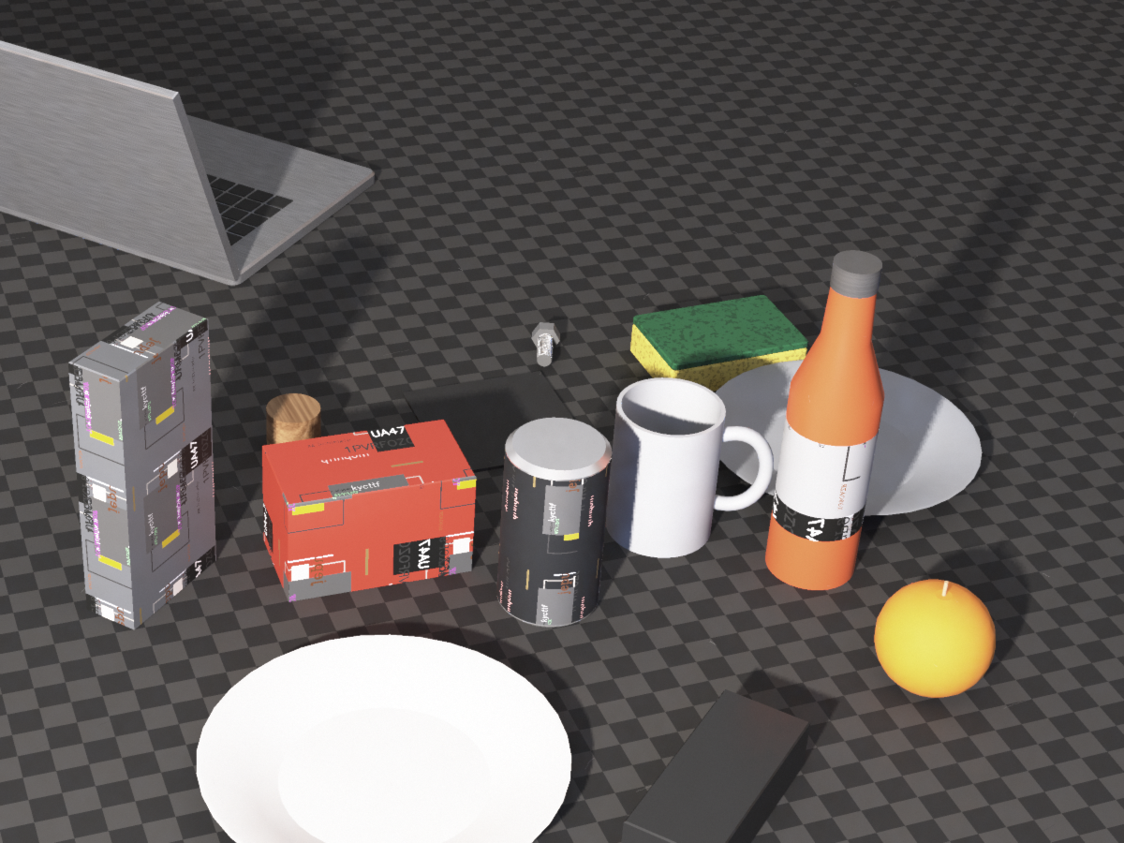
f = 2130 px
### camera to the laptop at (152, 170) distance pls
1.60 metres.

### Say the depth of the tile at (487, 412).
1.55 metres.

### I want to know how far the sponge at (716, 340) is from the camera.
1.60 metres.

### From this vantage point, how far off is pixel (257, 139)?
1.87 metres.

